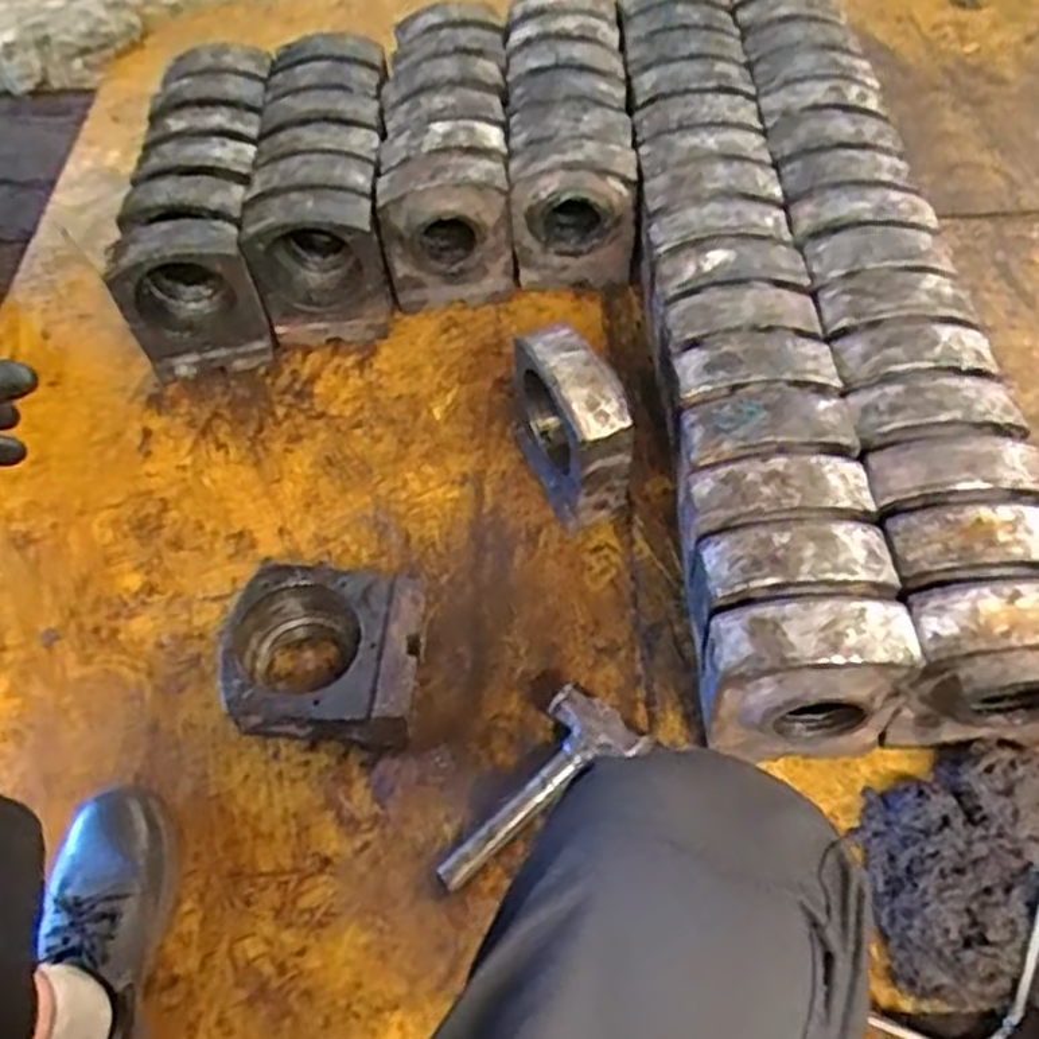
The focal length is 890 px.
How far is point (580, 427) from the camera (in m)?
0.951
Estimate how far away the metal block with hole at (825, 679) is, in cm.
78.9
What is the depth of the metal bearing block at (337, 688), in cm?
90.3
